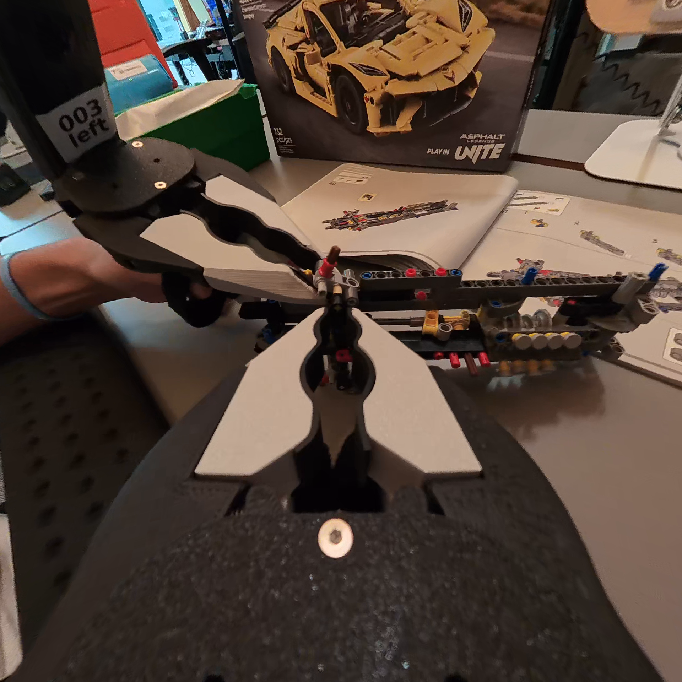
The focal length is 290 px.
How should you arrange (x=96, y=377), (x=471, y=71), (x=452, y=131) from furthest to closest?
(x=452, y=131)
(x=471, y=71)
(x=96, y=377)

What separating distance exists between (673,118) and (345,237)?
404mm

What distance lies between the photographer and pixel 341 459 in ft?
0.606

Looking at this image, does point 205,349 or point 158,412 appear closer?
point 158,412

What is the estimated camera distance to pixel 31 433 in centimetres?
21.2

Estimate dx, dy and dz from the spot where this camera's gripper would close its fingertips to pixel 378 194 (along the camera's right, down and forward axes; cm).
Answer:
(5.1, -18.0, 22.9)

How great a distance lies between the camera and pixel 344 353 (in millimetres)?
157

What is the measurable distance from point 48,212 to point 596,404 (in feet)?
2.821

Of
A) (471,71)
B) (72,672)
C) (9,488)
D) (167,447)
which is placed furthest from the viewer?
(471,71)

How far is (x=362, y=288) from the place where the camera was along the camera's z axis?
0.155 m

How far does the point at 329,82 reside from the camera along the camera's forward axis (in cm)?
39.2

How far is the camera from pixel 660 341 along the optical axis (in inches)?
7.65

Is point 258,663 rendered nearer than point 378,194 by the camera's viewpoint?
Yes

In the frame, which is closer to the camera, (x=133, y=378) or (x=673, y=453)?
(x=673, y=453)

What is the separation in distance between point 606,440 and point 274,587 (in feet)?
0.677

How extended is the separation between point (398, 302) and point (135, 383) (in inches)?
8.79

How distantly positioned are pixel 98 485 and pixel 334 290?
0.192 m

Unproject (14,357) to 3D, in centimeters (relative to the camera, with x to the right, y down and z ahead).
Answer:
(-30.6, 1.5, 26.9)

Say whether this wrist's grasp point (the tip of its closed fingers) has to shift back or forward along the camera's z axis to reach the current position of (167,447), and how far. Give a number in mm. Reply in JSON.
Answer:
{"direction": "back", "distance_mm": 83}

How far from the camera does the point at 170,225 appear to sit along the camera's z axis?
15.3 cm

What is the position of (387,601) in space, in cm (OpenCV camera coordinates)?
(0.7, 3.9, 4.3)

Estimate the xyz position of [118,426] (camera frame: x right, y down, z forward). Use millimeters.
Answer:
(-159, 61, 204)

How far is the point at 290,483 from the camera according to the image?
0.072 metres

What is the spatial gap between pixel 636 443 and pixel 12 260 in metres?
0.458

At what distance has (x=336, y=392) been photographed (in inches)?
8.45

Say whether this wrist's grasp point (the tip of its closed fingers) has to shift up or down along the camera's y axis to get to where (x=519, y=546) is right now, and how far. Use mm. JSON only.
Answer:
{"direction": "down", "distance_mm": 52}

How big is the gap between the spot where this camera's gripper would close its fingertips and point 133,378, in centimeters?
20.2
